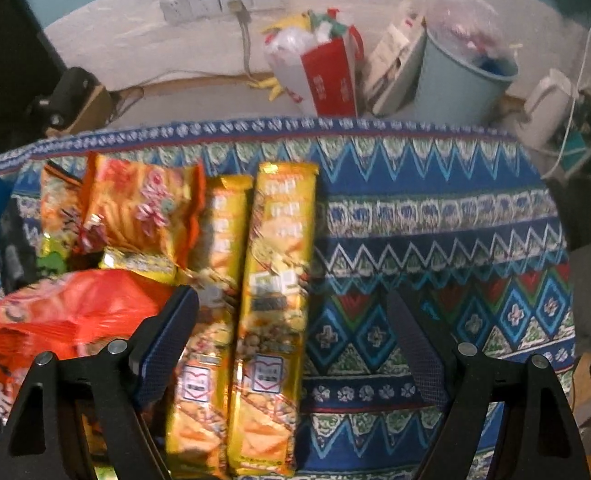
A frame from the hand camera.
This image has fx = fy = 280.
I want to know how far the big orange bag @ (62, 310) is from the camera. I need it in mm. 104
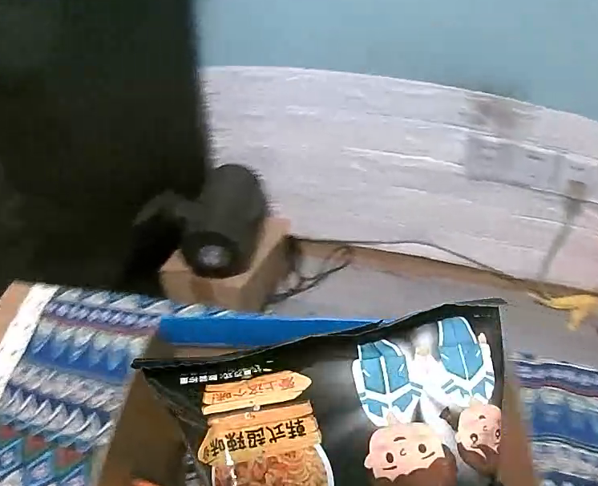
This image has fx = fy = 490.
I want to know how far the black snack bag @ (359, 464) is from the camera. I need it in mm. 94
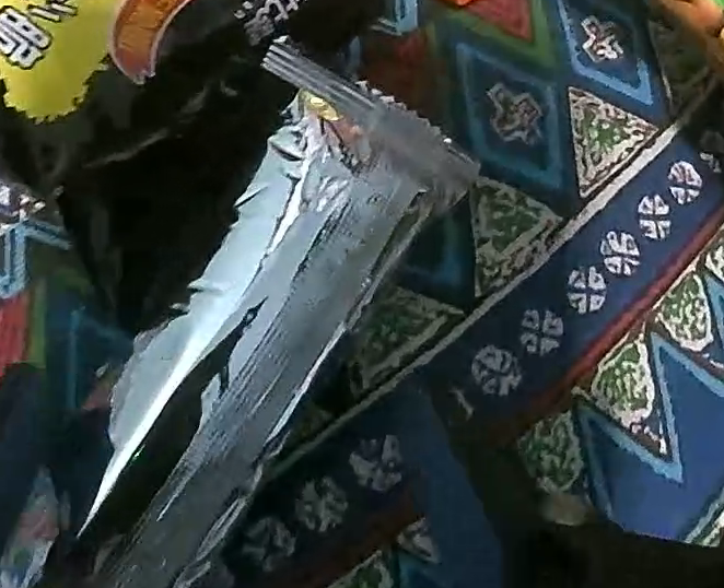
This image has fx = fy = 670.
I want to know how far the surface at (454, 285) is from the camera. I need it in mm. 144
